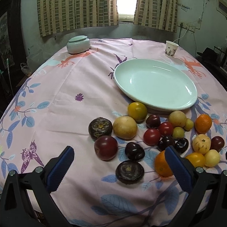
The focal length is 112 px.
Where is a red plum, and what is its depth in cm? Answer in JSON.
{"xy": [106, 150], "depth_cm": 16.3}
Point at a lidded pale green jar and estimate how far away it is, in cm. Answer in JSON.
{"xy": [79, 44], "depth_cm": 46.9}
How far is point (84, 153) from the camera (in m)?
0.185
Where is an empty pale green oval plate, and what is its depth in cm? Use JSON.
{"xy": [155, 85], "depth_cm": 31.2}
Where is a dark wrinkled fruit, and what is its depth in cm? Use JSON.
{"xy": [130, 172], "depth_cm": 14.9}
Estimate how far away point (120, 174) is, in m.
0.148
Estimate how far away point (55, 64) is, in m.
0.427
